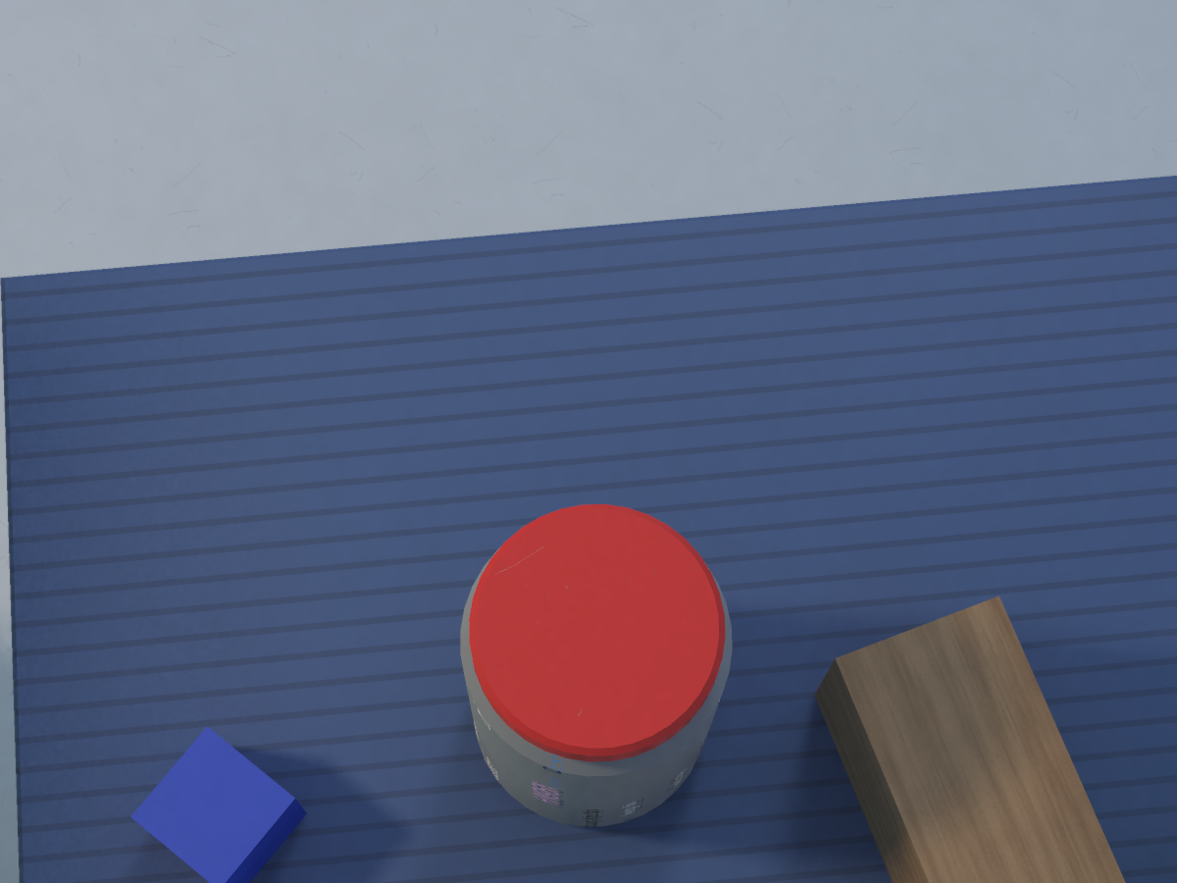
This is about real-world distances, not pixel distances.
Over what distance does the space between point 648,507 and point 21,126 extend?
86.2 cm

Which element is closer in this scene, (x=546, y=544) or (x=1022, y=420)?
(x=546, y=544)

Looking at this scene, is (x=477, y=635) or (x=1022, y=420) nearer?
(x=477, y=635)

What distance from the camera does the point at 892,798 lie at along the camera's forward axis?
77.6cm

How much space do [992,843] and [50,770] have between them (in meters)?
0.327

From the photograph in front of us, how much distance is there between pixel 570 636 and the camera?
707 mm

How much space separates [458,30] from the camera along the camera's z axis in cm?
161.8

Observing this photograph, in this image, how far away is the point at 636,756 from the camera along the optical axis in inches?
28.09

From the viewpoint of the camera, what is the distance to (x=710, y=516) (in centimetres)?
86.8

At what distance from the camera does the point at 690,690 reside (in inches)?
27.66

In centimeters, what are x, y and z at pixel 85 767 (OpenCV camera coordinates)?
(-17.7, 11.5, 84.0)

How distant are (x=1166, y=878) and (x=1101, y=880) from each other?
0.077m

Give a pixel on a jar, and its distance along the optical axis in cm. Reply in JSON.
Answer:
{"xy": [594, 662], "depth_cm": 70.5}

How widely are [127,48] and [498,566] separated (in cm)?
99.0

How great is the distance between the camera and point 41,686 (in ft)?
2.781

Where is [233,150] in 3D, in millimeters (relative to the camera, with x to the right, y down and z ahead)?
(-236, -194, 1592)

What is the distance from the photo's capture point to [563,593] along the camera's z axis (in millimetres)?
710

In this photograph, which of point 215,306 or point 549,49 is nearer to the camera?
point 215,306
